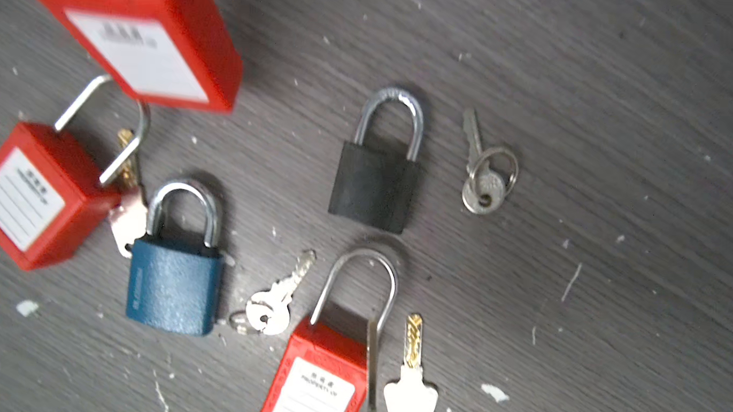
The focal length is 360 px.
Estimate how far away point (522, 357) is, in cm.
16.0
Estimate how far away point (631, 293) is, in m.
0.15
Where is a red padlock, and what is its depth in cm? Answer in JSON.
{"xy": [39, 198], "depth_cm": 14.5}
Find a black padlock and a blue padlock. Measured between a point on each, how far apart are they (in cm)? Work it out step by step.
Black padlock: at (375, 183), depth ≈ 14.1 cm
Blue padlock: at (175, 271), depth ≈ 15.2 cm
Difference across the image ≈ 9.0 cm
Depth difference = 15.2 - 14.1 = 1.1 cm
Straight-line distance = √(difference across the image² + depth difference²) = √(9.0² + 1.1²) = 9.1 cm
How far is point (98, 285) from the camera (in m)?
0.17
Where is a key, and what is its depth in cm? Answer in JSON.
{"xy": [410, 396], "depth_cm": 16.6}
